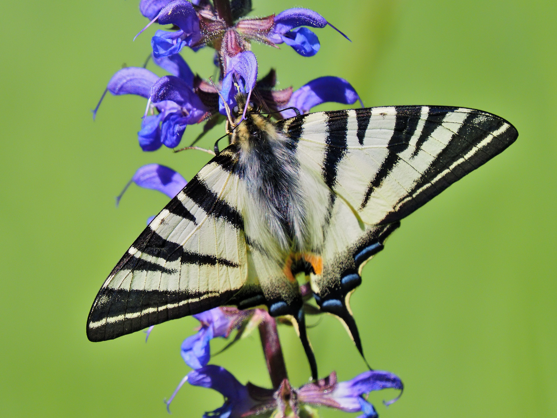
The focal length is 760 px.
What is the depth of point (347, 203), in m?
0.120
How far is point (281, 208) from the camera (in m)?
0.120
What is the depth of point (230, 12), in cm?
11.4
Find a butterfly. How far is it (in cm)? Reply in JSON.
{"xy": [291, 212], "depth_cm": 12.0}
